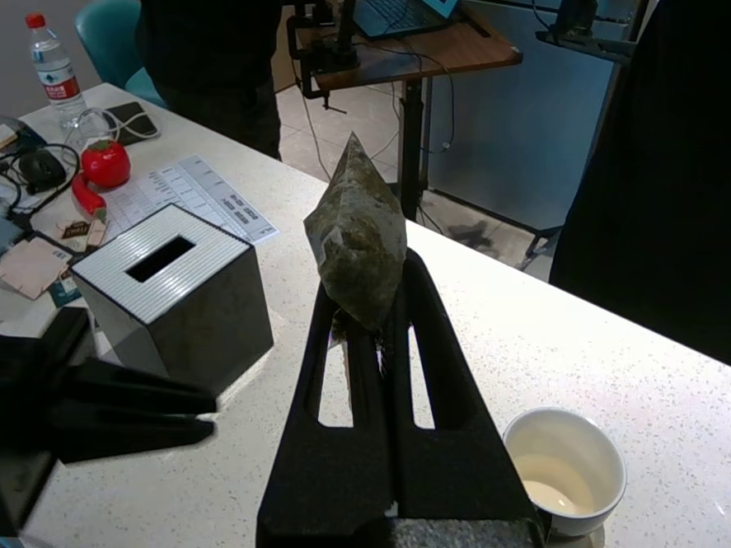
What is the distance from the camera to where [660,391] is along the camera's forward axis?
553 mm

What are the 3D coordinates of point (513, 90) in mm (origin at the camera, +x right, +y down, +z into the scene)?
(438, -546, 1612)

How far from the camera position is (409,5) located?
5.007 ft

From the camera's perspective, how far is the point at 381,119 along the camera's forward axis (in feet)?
8.842

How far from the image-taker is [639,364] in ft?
1.897

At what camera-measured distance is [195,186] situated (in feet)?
2.914

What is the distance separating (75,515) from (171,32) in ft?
3.077

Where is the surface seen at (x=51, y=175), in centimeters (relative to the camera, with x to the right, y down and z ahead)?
(-55.8, -17.4, 90.7)

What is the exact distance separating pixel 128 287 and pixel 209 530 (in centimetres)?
23.6

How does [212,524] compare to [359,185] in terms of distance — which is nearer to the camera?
[359,185]

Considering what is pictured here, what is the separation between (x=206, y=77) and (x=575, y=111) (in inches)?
40.07

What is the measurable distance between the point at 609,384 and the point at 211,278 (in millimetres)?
418

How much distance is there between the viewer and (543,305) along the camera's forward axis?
653 mm

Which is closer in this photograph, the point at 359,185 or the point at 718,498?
the point at 359,185

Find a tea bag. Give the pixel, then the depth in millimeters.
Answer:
(357, 229), 97 millimeters

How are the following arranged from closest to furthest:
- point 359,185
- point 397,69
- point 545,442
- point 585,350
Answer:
point 359,185, point 545,442, point 585,350, point 397,69

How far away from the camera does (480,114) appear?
1755 mm

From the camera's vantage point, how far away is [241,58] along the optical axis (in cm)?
110.3
